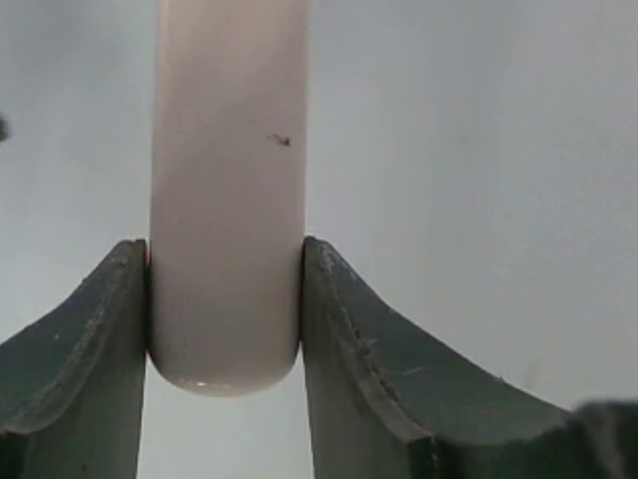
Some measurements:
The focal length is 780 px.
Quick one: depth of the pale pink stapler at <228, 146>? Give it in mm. 137 mm
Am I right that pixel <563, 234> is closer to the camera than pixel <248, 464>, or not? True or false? true
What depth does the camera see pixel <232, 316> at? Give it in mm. 139 mm
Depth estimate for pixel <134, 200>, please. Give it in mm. 326 mm
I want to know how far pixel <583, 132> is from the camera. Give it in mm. 254 mm
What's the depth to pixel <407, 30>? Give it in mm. 273 mm
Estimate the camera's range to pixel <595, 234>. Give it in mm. 255 mm
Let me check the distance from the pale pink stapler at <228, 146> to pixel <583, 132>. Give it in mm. 154 mm
